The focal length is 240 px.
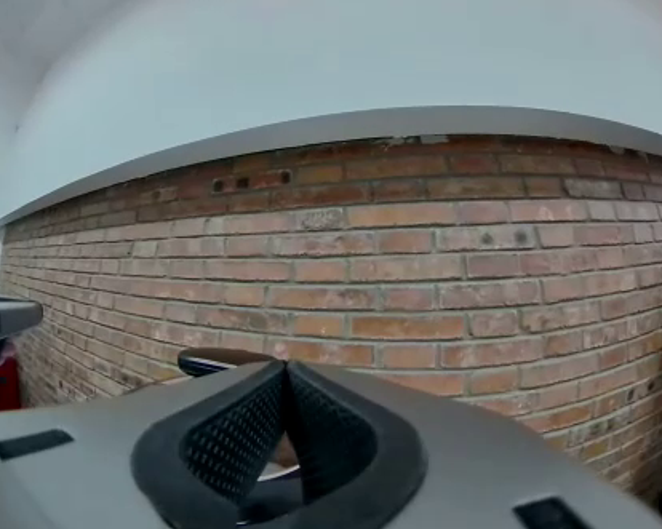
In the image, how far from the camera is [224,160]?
0.596 m

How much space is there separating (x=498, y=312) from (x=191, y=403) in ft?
1.825

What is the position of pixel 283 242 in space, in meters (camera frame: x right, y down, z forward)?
(-0.106, -0.051, 0.541)

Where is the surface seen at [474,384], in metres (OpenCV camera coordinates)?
(0.294, 0.242, 0.449)

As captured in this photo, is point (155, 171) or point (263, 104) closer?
point (263, 104)

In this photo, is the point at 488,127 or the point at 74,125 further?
the point at 74,125

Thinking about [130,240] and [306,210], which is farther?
[130,240]

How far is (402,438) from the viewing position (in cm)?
6.0

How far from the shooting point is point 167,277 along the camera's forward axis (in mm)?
575

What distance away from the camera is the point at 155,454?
0.135ft

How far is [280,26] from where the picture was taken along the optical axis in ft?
1.521

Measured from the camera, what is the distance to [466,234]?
19.30 inches

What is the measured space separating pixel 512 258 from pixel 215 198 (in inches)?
28.39

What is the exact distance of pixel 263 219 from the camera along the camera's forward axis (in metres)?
0.556

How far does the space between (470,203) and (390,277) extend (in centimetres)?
23.9

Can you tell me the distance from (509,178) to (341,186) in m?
0.392

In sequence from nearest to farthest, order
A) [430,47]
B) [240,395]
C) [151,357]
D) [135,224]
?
[240,395]
[430,47]
[151,357]
[135,224]

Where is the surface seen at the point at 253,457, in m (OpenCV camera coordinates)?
(-0.028, 0.078, 0.081)

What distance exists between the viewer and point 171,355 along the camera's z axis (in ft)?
1.774

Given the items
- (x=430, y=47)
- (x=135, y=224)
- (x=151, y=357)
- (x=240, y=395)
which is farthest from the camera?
(x=135, y=224)

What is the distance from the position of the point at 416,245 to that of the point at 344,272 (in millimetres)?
159

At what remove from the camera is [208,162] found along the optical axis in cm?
60.4

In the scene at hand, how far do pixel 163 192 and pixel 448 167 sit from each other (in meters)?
0.789
